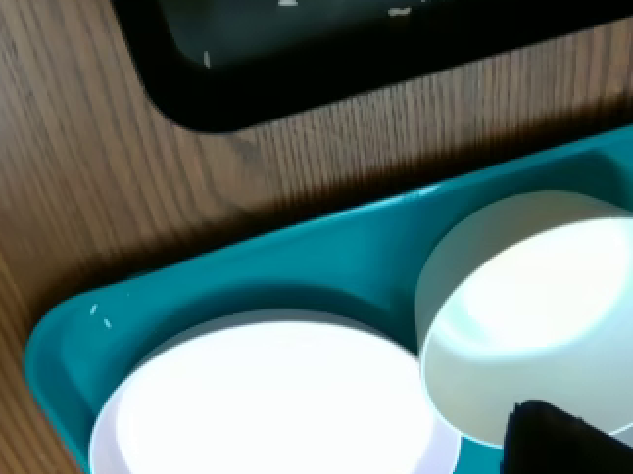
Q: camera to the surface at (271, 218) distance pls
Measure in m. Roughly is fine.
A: 0.28 m
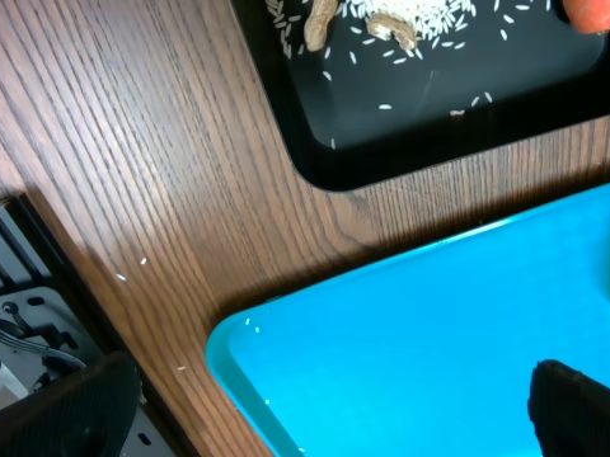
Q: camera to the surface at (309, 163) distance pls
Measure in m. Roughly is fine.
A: 0.23 m
